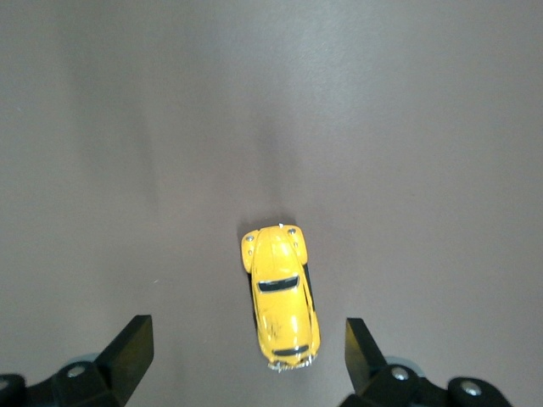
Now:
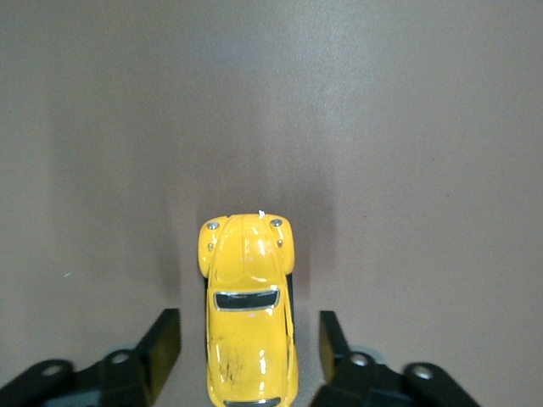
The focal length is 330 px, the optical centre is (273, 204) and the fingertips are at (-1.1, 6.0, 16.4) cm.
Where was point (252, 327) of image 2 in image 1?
[284, 302]
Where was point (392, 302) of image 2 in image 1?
[380, 275]
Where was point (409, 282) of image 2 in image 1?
[390, 260]
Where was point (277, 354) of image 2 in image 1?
[302, 317]
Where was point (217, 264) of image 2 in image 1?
[256, 263]
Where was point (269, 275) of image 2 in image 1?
[291, 267]
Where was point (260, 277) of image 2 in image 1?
[285, 269]
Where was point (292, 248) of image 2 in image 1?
[304, 247]
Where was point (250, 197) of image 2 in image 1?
[272, 214]
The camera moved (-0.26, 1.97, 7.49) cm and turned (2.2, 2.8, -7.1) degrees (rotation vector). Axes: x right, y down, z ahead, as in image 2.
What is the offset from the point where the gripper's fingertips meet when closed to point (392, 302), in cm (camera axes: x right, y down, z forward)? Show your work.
Match in image 1: (380, 275)
Lens distortion: small
With the camera's turn undone = (380, 275) rotated by (-2.2, -2.8, 7.1) degrees = (353, 299)
Disparity in x = 353 − 392 = -39 px
Pixels from centre = 353 − 273 = 80 px
Depth = (focal length × move right − pixels from centre × move ahead) ÷ disparity = (330 × (-0.26) − 80 × 7.49) ÷ (-39) = (-85.8 − 599.2) ÷ (-39) = -685 ÷ (-39) = 17.6 cm
Right of the camera = (x − centre x) × depth ÷ focal length = (392 − 273) × 17.6 ÷ 330 = 6.3 cm
Down from the camera = (y − centre y) × depth ÷ focal length = (302 − 204) × 17.6 ÷ 330 = 5.2 cm
Offset = (right, down, depth) − fingertips = (6.3, 5.2, 17.6) − (-1.1, 6.0, 16.4) = (7.4, -0.8, 1.2) cm
Between the fingers? no
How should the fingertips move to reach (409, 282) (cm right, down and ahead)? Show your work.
Match in image 1: (390, 260)
Lens distortion: small
With the camera's turn undone = (390, 260) rotated by (-2.2, -2.8, 7.1) degrees = (365, 285)
Disparity in x = 365 − 409 = -44 px
Pixels from centre = 365 − 273 = 92 px
Depth = (focal length × move right − pixels from centre × move ahead) ÷ disparity = (330 × (-0.26) − 92 × 7.49) ÷ (-44) = (-85.8 − 689.08) ÷ (-44) = -774.88 ÷ (-44) = 17.6 cm
Right of the camera = (x − centre x) × depth ÷ focal length = (409 − 273) × 17.6 ÷ 330 = 7.3 cm
Down from the camera = (y − centre y) × depth ÷ focal length = (282 − 204) × 17.6 ÷ 330 = 4.2 cm
Offset = (right, down, depth) − fingertips = (7.3, 4.2, 17.6) − (-1.1, 6.0, 16.4) = (8.4, -1.8, 1.2) cm
Between the fingers? no
